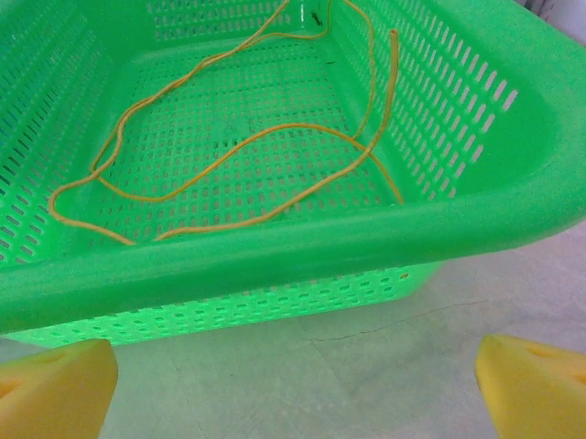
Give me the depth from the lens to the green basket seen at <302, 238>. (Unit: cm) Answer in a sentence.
Along the camera's viewing axis, the green basket seen at <302, 238> is 8.0 centimeters out.

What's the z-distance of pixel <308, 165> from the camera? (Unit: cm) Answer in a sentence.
The camera is separated from pixel <308, 165> by 23.3 centimeters.

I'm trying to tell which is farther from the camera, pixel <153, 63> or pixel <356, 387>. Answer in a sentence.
Given pixel <153, 63> and pixel <356, 387>, the farther one from the lens is pixel <153, 63>.

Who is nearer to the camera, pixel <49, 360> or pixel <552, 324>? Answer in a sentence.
Weighing pixel <49, 360> against pixel <552, 324> for camera distance, the nearer is pixel <49, 360>.

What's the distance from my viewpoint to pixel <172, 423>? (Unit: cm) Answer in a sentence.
Seen from the camera, pixel <172, 423> lies at a depth of 14.3 centimeters.

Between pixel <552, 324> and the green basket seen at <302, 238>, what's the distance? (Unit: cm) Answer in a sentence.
The direct distance between pixel <552, 324> and the green basket seen at <302, 238> works out to 14.4 centimeters.

